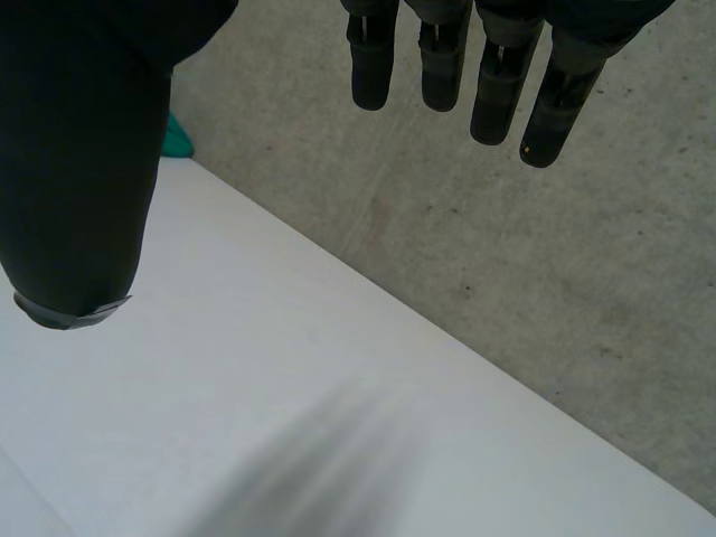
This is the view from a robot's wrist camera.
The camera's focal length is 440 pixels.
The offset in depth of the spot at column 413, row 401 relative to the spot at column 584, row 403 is -15.0 cm.
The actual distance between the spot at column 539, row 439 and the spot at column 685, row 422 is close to 21.3 cm.
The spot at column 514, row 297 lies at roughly 63.9 cm from the camera.
